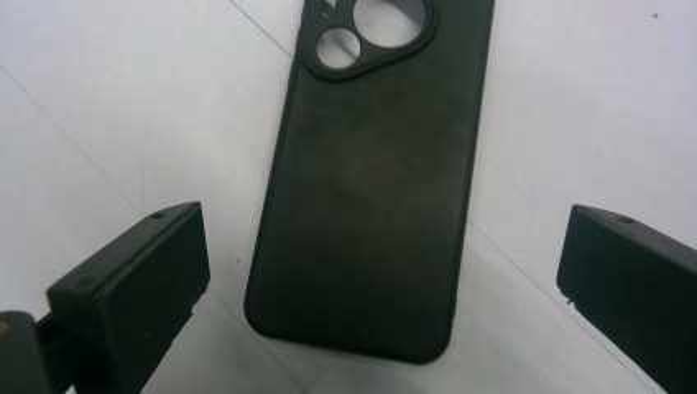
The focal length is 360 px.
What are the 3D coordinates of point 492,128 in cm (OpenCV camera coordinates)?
(6.0, -2.9, 14.7)

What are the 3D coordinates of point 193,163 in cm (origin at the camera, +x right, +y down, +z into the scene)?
(-6.4, -1.4, 14.9)

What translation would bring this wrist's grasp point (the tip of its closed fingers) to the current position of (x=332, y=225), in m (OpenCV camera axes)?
(-0.014, 0.002, 0.021)

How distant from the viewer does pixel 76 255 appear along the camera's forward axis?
0.476 feet

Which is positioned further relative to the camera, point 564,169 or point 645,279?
point 564,169

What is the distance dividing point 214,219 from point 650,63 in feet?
0.631

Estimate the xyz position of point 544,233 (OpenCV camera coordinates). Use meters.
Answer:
(0.079, 0.014, 0.142)

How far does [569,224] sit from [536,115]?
7.6 cm

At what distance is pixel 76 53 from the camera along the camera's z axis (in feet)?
0.511

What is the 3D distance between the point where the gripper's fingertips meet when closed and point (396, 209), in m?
0.024

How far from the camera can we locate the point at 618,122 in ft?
0.478

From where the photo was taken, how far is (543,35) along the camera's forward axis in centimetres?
15.1

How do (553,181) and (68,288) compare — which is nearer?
(68,288)

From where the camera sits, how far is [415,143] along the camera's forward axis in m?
0.137

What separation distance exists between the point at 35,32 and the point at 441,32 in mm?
177

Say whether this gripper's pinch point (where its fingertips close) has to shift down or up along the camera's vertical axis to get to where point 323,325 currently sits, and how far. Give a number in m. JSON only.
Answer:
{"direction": "down", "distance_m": 0.039}

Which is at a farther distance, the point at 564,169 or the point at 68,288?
the point at 564,169

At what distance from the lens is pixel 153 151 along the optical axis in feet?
0.490

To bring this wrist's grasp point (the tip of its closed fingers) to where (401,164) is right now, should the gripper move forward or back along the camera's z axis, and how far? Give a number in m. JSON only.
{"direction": "forward", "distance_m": 0.023}

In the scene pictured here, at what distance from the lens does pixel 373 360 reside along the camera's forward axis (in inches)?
5.41

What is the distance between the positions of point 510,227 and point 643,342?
0.243 feet

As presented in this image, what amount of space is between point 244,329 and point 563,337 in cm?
12.4

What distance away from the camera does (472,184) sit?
144mm

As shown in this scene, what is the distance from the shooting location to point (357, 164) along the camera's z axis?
13.6 centimetres

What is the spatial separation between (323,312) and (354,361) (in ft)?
0.084
